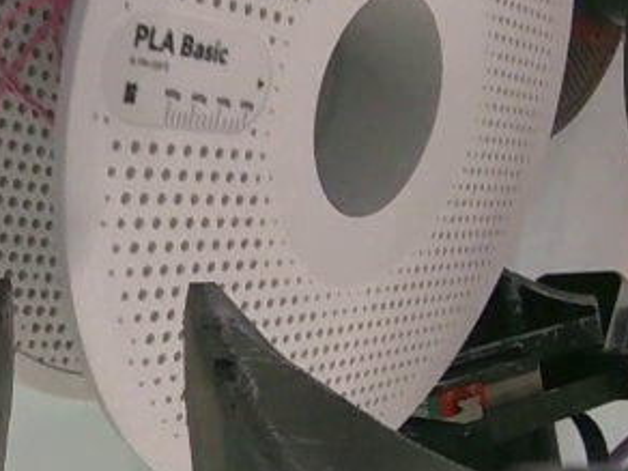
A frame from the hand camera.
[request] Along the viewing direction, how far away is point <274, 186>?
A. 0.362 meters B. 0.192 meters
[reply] B
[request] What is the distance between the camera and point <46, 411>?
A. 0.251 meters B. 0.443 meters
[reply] A
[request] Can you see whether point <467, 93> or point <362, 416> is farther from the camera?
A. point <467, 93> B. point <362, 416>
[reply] A
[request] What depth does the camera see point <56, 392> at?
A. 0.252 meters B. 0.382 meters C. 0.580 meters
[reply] A
